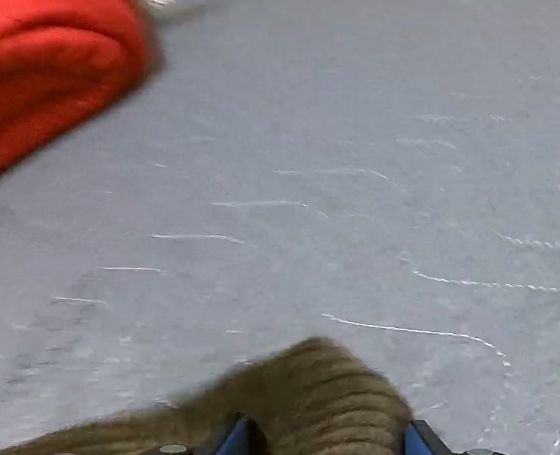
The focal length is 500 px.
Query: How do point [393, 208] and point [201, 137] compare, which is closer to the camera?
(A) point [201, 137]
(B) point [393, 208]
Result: B
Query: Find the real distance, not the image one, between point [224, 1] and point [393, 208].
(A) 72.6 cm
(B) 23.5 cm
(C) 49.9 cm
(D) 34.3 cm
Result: A
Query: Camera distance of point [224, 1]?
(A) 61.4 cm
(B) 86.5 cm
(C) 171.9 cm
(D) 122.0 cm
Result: B
